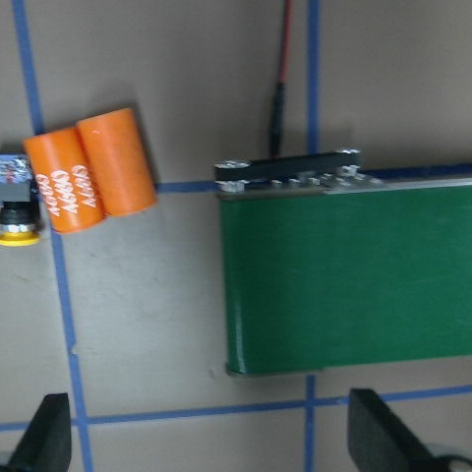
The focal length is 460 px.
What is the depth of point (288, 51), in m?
0.386
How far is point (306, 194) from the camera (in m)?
0.347
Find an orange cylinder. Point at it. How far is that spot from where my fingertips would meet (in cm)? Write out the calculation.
Where the fingertips would meet: at (205, 401), depth ≈ 16.0 cm
Orange cylinder: at (111, 140), depth ≈ 35.9 cm
Ahead = object depth - fingertip depth = 35.9 - 16.0 = 19.9 cm
Right of the fingertips ≈ -5.8 cm
Down from the fingertips ≈ -13.4 cm
Straight-line distance = √(ahead² + right² + down²) = √(19.9² + (-5.8)² + (-13.4)²) = 24.7 cm
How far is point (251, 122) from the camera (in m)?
0.401
